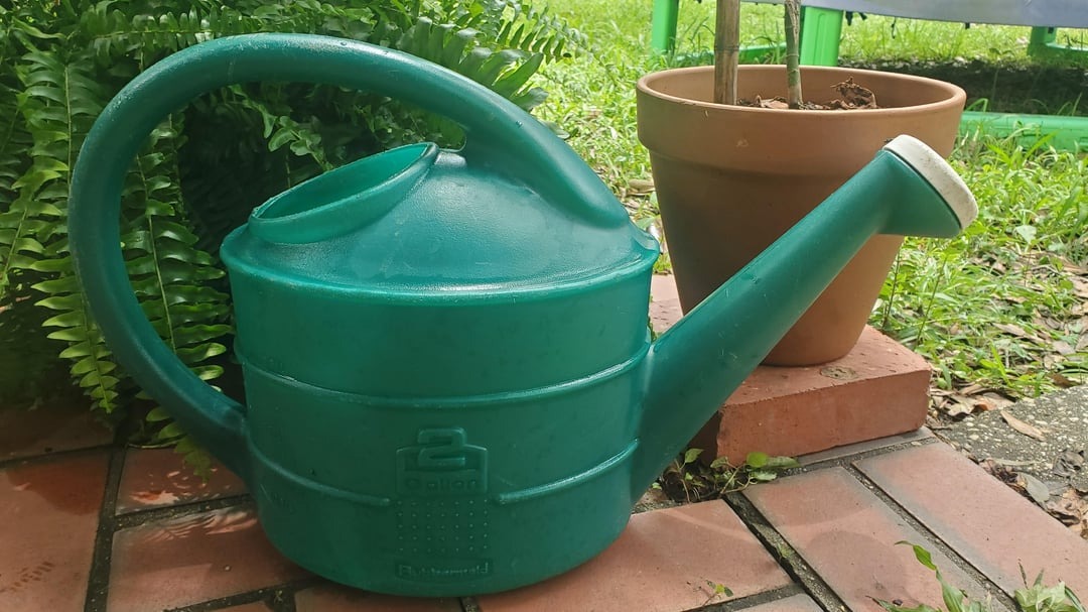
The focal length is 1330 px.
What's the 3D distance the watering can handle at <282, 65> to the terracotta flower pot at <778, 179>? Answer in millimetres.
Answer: approx. 419 millimeters
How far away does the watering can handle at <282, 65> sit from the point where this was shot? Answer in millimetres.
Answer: approx. 796 millimeters
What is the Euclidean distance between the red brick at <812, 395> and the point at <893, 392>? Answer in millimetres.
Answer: approx. 86 millimeters
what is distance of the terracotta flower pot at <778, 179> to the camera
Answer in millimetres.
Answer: approx. 1038 millimeters
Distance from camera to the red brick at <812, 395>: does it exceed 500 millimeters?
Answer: yep
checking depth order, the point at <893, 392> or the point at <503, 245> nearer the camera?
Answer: the point at <503, 245>
